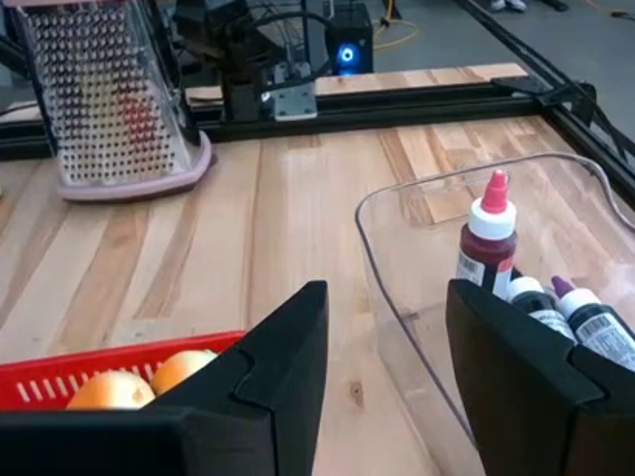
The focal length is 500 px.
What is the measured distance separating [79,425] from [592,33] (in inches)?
160.25

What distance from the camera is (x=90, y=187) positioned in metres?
0.508

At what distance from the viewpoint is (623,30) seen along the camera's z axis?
3334mm

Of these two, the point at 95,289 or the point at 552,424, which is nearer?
the point at 552,424

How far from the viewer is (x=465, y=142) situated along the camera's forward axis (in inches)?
22.28

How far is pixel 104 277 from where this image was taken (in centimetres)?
43.2

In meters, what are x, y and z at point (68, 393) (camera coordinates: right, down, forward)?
(-0.137, 0.086, 0.290)

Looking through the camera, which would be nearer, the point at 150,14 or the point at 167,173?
the point at 150,14

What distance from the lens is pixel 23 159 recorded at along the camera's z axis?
0.614 meters

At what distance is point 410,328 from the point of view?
1.185 feet

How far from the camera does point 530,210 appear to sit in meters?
0.456

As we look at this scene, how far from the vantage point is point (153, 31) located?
18.14 inches

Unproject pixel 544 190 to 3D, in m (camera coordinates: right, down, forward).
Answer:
(0.225, -0.046, 0.481)

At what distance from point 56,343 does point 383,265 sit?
9.97 inches

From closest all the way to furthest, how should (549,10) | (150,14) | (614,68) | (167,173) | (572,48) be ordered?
(150,14) < (167,173) < (614,68) < (572,48) < (549,10)

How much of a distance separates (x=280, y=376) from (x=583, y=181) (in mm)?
507

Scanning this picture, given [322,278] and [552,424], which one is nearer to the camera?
[552,424]

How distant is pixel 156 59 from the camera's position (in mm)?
470

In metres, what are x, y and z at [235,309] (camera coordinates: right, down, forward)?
(-0.061, 0.054, 0.390)

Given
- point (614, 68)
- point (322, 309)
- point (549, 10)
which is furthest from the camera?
point (549, 10)

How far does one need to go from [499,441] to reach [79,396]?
0.227 m

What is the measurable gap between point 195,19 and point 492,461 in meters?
0.516

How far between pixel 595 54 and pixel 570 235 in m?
3.217
